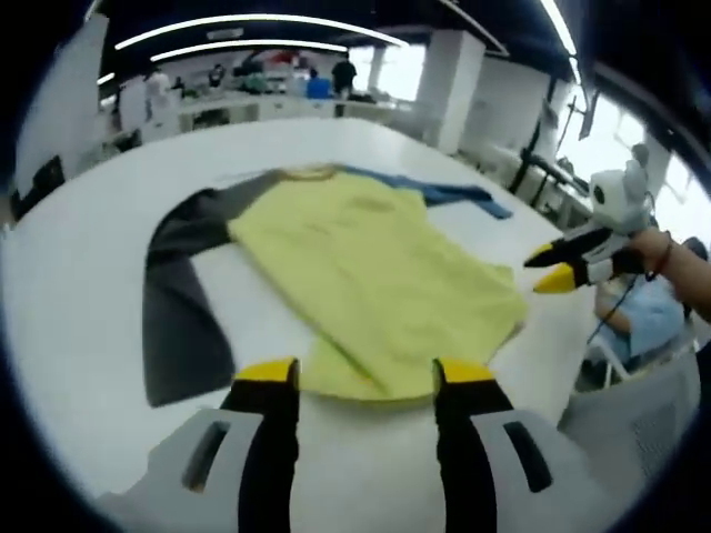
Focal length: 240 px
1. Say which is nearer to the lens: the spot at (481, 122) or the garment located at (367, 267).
the garment located at (367, 267)
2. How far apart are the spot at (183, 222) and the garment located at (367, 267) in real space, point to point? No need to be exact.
23 centimeters
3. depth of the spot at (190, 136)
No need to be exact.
58 centimeters
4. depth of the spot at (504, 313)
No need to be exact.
23 centimeters
